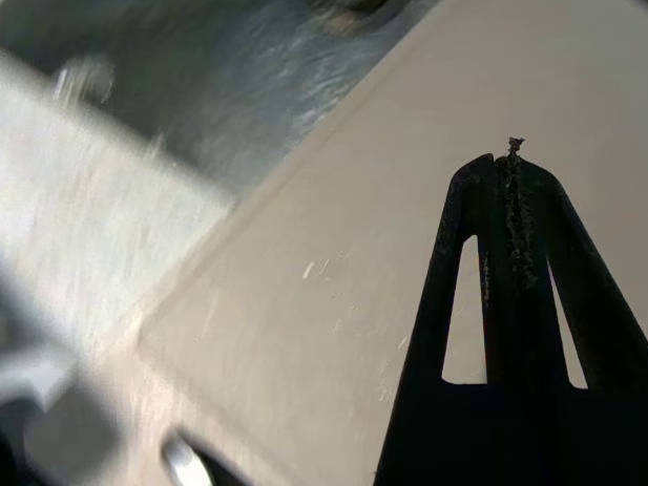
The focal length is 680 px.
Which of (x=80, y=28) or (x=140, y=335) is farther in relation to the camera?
(x=80, y=28)

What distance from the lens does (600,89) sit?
0.339 metres

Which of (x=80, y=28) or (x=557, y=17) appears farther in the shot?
(x=80, y=28)

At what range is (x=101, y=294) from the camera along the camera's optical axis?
32.3 centimetres

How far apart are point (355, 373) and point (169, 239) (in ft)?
0.347

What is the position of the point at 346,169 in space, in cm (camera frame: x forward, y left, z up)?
(33.3, -1.2, 3.6)

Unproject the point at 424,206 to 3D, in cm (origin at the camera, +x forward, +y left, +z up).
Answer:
(32.8, -5.0, 1.8)

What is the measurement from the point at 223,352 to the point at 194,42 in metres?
0.342

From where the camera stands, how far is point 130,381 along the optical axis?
0.313m

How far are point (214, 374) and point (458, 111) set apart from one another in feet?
0.564

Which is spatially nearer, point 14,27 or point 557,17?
point 557,17

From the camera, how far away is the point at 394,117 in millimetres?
338

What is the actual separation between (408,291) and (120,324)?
5.07 inches

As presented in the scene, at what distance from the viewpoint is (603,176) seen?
32.9 centimetres

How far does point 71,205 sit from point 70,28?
1.009 feet

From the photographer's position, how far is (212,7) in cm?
58.4

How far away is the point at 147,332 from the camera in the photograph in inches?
12.52

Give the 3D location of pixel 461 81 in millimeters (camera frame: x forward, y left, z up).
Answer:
(342, -72, 84)

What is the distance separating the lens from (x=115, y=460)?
305mm

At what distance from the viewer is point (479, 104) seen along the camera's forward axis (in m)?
0.339

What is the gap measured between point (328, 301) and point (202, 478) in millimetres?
90
